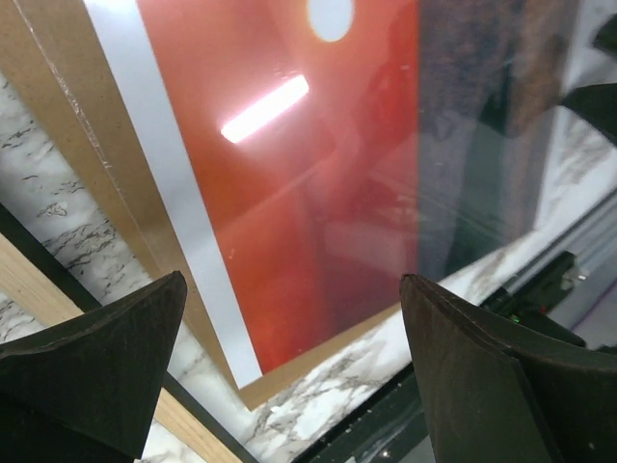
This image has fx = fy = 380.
I want the one farther from the camera, point column 399, row 79 or point column 138, row 53.
Point column 399, row 79.
In this photo, does point column 372, row 320 lie less than 20 cm from the point the shot was taken from? (Y/N)
N.
Work out how far point column 494, row 254 is from the camera's viewpoint.
32.9 cm.
Relative to the camera, is point column 568, row 294 farther off than point column 524, row 21? (Y/N)
Y.
how far away is point column 277, row 59 from the camera in this shot
16.6 cm.
